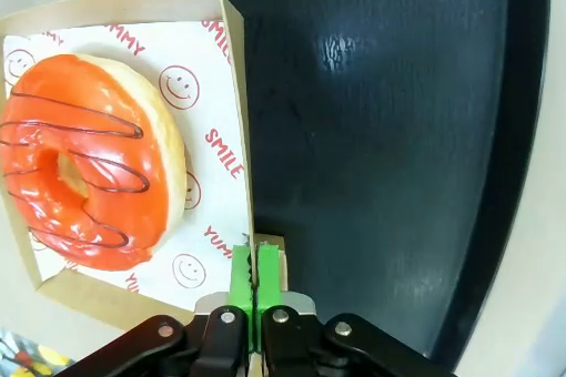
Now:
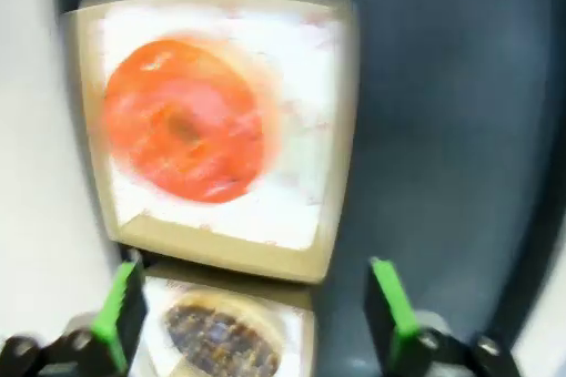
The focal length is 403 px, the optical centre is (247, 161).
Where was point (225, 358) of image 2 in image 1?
hidden
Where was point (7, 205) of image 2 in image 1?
hidden
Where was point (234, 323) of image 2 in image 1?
hidden
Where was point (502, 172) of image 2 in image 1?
[474, 117]
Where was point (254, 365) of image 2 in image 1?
hidden
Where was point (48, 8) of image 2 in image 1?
out of view
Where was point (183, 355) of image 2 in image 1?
hidden
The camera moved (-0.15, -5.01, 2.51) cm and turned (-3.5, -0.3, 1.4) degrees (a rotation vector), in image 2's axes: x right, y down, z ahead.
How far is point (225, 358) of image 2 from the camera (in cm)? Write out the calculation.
In image 1: hidden, so can't triangulate
Estimated depth: about 27.4 cm
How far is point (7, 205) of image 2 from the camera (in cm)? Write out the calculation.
In image 1: hidden, so can't triangulate
Estimated depth: about 33.5 cm
